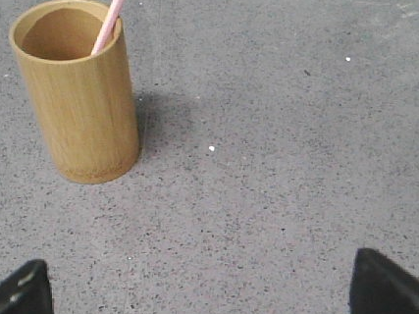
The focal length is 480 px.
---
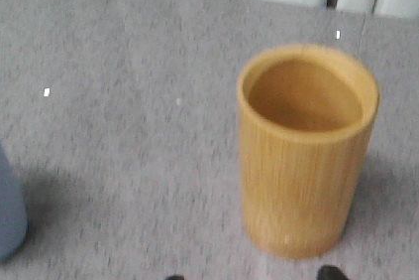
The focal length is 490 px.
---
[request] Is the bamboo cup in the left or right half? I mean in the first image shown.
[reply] left
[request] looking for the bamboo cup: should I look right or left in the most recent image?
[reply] right
